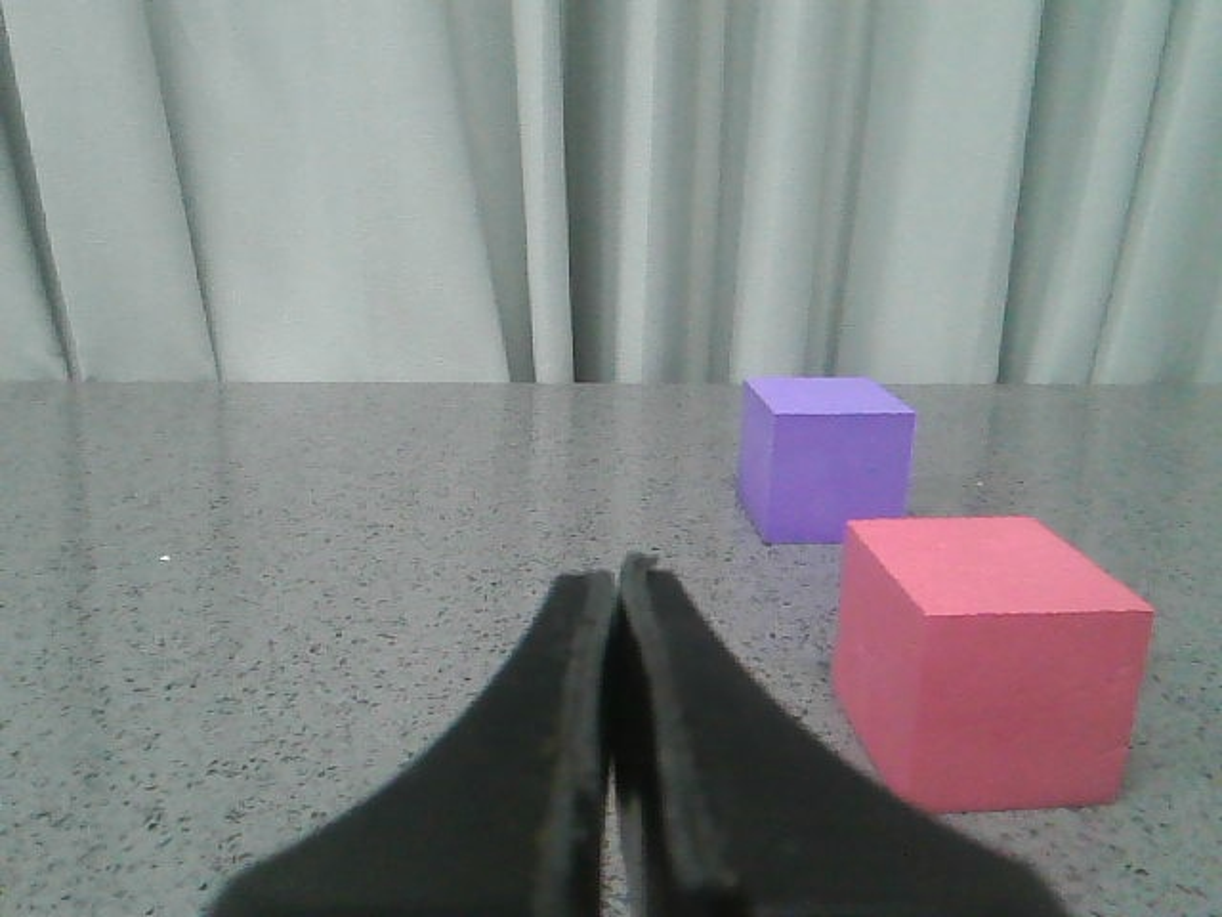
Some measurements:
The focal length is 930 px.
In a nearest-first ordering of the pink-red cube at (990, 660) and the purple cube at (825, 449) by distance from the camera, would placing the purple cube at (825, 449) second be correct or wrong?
correct
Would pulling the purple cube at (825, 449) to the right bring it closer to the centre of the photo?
no
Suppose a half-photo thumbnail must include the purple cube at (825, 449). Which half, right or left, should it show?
right
